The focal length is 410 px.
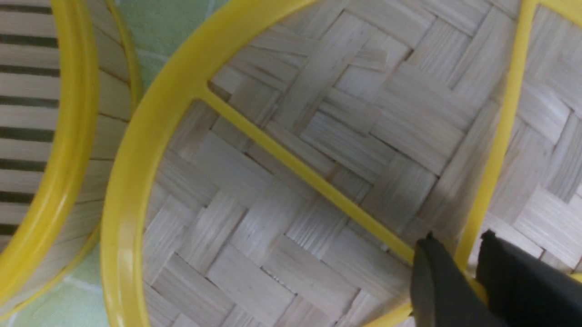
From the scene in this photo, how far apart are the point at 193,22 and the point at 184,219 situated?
12.0 cm

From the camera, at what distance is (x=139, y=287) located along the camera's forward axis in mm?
166

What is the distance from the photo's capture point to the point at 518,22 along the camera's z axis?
17.3cm

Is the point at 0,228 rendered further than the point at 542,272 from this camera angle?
Yes

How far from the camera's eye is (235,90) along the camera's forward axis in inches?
6.91

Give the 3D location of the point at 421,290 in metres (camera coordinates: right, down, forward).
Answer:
(0.033, 0.032, 0.106)

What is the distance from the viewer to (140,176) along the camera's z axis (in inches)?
6.62

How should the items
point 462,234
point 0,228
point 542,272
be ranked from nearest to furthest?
point 542,272
point 462,234
point 0,228

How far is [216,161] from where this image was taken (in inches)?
6.81

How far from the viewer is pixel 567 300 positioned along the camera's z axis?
0.295 ft

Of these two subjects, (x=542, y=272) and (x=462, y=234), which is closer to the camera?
(x=542, y=272)

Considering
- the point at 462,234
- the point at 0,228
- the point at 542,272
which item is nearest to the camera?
the point at 542,272

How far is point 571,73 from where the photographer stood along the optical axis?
17.1 cm

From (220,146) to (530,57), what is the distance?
0.442 ft

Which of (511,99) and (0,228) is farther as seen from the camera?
(0,228)

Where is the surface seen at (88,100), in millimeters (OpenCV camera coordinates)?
(-83, -27, 169)

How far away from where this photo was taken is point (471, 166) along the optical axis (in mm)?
167

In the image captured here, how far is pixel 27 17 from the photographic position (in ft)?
0.652

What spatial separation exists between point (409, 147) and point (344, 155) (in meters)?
0.027

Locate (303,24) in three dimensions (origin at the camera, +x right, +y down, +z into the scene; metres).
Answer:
(0.005, -0.062, 0.178)

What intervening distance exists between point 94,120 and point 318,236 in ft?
0.344

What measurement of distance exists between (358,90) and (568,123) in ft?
0.286
